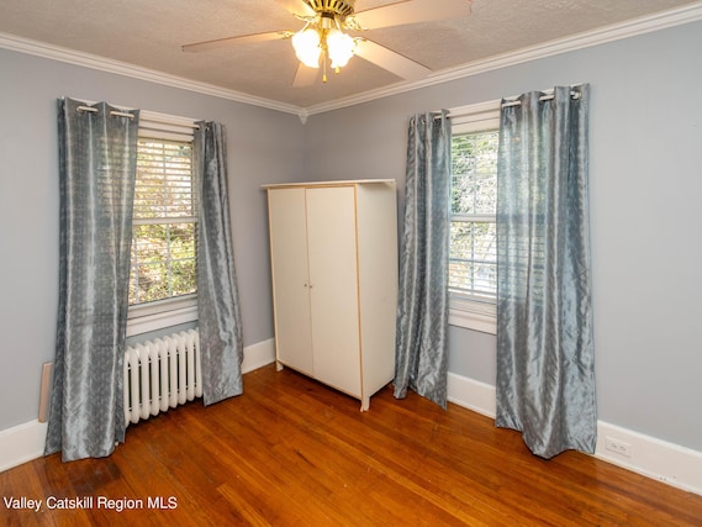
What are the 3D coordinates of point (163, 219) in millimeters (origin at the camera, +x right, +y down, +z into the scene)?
(-1413, -334, 2783)

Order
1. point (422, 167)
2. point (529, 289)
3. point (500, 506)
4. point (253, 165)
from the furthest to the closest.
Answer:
point (253, 165) > point (422, 167) > point (529, 289) > point (500, 506)

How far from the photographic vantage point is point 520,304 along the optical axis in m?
2.48

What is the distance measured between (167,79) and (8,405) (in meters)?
2.33

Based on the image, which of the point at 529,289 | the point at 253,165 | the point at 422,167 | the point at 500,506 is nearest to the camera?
the point at 500,506

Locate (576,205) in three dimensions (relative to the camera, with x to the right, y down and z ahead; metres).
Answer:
(1.32, -0.34, 2.23)

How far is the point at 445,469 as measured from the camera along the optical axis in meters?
2.19

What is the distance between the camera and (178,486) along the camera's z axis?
2048mm

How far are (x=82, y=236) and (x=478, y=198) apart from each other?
2634mm

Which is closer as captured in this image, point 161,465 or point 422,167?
point 161,465

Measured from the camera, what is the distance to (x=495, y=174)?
2632 millimetres

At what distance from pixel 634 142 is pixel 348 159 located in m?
2.09

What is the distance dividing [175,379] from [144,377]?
0.23m

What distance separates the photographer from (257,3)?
5.59ft

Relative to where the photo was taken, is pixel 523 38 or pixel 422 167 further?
pixel 422 167

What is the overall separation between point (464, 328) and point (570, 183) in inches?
48.0

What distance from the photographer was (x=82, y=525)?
180 cm

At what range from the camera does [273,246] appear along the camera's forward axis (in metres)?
3.30

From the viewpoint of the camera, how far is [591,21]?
1985mm

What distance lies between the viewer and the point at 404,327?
9.91 feet

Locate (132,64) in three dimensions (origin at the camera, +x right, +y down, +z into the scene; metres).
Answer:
(-1.46, -1.32, 2.46)

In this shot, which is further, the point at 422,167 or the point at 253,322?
the point at 253,322

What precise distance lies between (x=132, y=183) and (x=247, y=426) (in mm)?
1835
